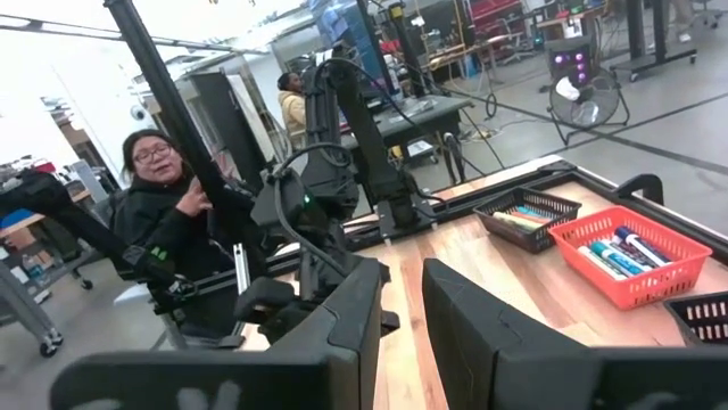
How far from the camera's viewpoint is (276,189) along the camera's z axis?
0.406m

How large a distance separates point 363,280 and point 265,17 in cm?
467.6

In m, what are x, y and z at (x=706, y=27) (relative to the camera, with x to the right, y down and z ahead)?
(3.530, -1.840, 3.788)

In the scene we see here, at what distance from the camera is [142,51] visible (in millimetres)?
665

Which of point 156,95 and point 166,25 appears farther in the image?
point 166,25

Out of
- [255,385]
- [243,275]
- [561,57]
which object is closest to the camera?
[255,385]

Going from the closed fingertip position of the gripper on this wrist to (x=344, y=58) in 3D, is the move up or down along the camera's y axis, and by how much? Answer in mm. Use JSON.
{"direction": "up", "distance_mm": 260}

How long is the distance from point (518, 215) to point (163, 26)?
4352 mm

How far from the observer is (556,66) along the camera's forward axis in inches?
131.54

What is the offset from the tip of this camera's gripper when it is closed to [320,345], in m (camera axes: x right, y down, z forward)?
(-0.018, 0.004, -0.050)

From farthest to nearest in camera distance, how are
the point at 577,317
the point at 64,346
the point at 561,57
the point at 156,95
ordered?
the point at 561,57 → the point at 64,346 → the point at 156,95 → the point at 577,317

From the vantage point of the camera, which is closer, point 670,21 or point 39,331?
point 39,331

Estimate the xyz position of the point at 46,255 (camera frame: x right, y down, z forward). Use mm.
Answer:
(-3108, 480, 3558)

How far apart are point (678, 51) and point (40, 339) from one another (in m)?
6.344

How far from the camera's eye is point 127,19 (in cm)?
64.5

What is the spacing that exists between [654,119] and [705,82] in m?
0.754

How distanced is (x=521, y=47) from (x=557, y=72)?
3.536 feet

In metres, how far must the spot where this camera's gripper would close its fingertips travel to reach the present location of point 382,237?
0.689

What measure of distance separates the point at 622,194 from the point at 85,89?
425.5 cm

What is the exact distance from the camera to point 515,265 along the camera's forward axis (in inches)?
23.03

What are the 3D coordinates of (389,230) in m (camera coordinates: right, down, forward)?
(0.053, 0.052, 0.800)

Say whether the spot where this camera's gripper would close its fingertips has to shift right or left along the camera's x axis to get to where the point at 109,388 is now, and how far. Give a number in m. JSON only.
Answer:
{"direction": "left", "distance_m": 0.036}

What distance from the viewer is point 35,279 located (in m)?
3.450

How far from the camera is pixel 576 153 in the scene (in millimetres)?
2826

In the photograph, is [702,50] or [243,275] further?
[702,50]

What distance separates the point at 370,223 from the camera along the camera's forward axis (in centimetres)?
87.8

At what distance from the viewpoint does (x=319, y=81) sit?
545mm
